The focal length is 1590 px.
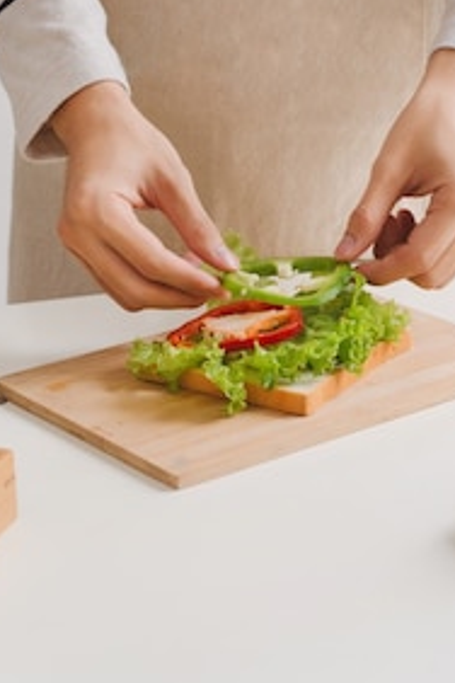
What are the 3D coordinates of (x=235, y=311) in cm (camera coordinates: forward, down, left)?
(132, -3, -1)

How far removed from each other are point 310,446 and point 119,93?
0.39m

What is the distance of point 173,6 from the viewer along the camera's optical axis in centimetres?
162

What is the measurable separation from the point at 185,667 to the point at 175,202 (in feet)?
1.80

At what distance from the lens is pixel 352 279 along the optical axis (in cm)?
133

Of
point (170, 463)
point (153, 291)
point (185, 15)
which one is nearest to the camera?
point (170, 463)

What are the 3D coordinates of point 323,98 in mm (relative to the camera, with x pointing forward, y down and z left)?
(1647, -253, -100)

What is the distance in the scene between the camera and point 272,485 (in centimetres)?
110

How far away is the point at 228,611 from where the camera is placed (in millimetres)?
931

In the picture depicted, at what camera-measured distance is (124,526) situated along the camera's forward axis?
104cm

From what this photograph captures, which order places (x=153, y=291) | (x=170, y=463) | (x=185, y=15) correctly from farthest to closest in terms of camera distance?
1. (x=185, y=15)
2. (x=153, y=291)
3. (x=170, y=463)

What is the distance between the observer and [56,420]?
3.95 ft

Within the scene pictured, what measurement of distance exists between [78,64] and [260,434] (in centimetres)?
41

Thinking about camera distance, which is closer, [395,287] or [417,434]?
[417,434]

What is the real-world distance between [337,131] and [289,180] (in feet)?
0.24

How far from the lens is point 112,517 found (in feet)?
3.47

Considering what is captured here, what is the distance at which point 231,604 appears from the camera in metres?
0.94

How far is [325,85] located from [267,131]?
77 millimetres

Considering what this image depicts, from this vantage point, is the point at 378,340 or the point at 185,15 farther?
the point at 185,15

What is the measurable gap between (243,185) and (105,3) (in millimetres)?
241

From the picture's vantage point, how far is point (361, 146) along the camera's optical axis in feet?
5.51

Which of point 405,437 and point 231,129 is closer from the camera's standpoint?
point 405,437

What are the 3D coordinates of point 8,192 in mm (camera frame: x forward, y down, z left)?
(2912, -273, 402)
